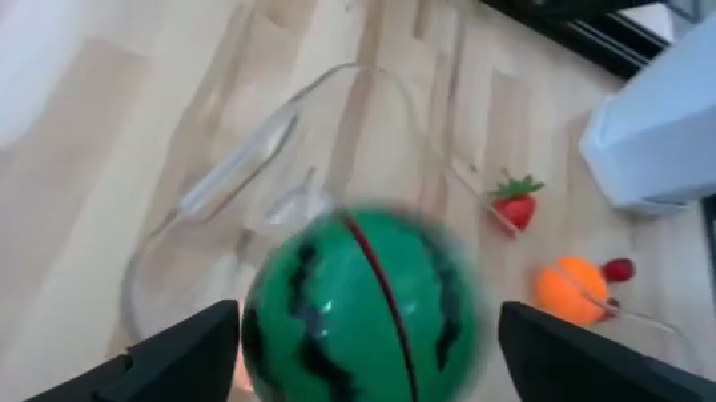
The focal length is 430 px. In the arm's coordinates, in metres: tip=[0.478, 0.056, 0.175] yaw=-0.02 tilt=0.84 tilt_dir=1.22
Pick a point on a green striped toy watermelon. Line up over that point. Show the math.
Green striped toy watermelon: at (361, 326)
Spot straight below the gripper: (372, 318)
Gap right in the picture ≈ -0.009 m
Gap up in the picture ≈ -0.007 m
Picture right, in the arm's axes = (cos(yaw), sin(yaw)) = (cos(-0.02), sin(-0.02)) = (1.000, -0.020)
Picture up, in the arm's axes = (-sin(yaw), cos(yaw)) = (0.020, 1.000)
Move = gap right * picture right + gap up * picture up = -0.009 * (1.000, -0.020) + (-0.007) * (0.020, 1.000) = (-0.009, -0.007) m
Target = tip + move = (0.478, 0.056) + (-0.009, -0.007) = (0.469, 0.049) m
Distance to move = sqrt((-0.009)^2 + (-0.007)^2) = 0.011 m
Lined up already (within 0.02 m)? 0.011 < 0.02, so yes
